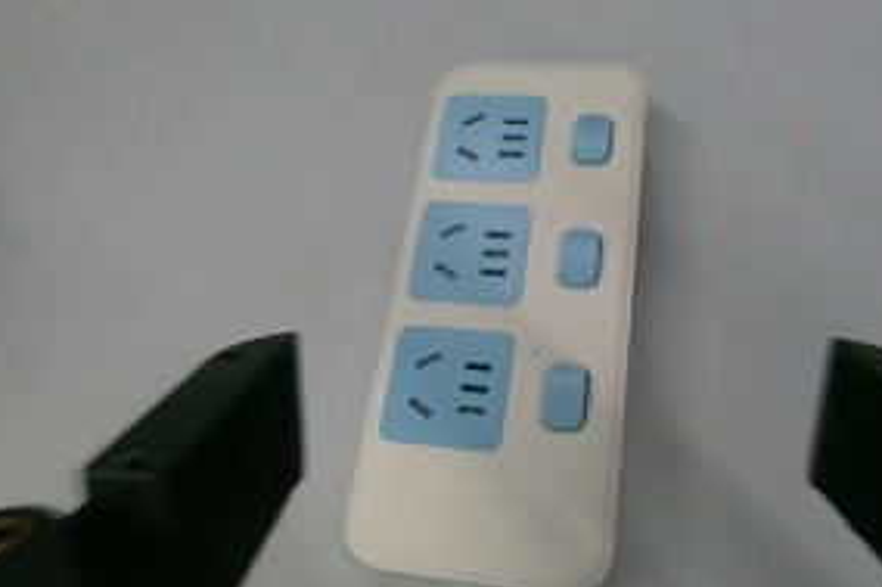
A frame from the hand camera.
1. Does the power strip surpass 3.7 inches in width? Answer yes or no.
No.
